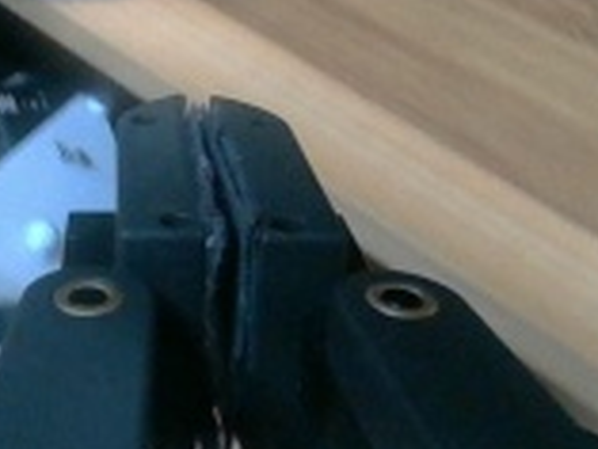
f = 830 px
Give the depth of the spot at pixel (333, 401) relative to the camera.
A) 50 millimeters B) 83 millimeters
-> B) 83 millimeters
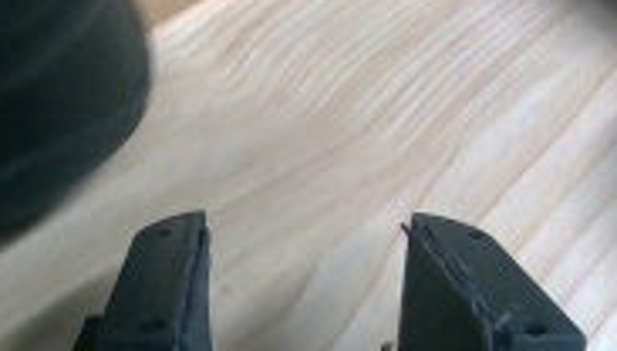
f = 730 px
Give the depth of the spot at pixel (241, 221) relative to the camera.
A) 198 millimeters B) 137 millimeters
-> B) 137 millimeters
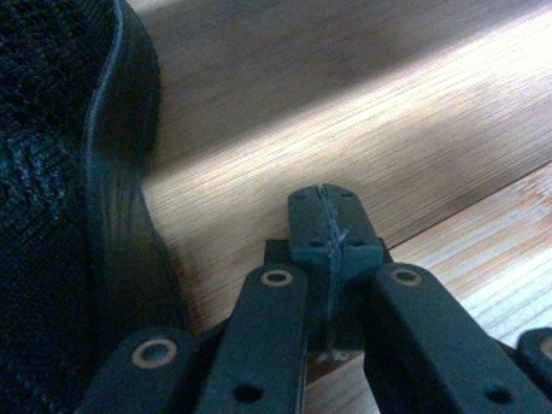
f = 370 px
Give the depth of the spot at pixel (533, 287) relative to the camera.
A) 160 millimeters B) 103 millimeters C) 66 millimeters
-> B) 103 millimeters
